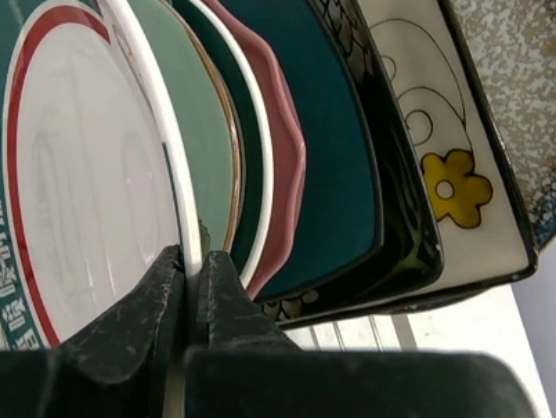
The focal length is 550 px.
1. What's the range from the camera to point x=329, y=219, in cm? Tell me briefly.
The camera is separated from point x=329, y=219 by 29.5 cm.
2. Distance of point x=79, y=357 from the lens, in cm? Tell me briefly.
The camera is separated from point x=79, y=357 by 7.2 cm.
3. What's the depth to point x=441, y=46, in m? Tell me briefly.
Point x=441, y=46 appears at a camera distance of 0.326 m.
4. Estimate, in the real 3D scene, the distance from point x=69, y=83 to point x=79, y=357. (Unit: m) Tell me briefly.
From point x=69, y=83 to point x=79, y=357 it is 0.147 m.
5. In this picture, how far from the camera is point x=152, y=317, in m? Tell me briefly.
The depth of point x=152, y=317 is 0.092 m.
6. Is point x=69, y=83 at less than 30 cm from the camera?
Yes
